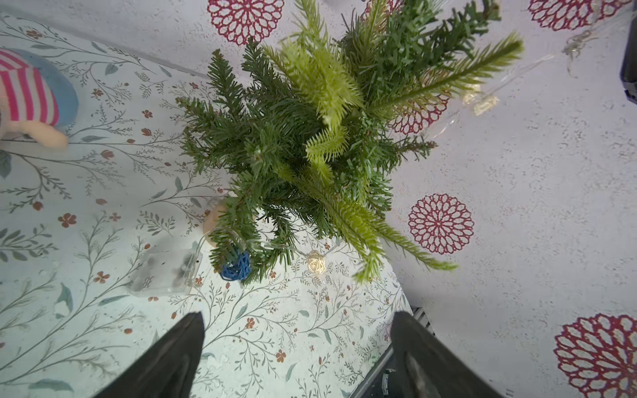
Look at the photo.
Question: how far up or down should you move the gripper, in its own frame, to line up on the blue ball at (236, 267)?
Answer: down: 5.2 centimeters

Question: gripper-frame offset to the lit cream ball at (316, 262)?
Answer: right: 2.7 centimeters; down: 24.2 centimeters; forward: 30.0 centimeters

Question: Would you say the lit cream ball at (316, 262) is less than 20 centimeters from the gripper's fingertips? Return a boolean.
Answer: false

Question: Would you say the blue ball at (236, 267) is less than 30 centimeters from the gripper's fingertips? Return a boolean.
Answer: true

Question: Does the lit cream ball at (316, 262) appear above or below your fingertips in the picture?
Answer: above

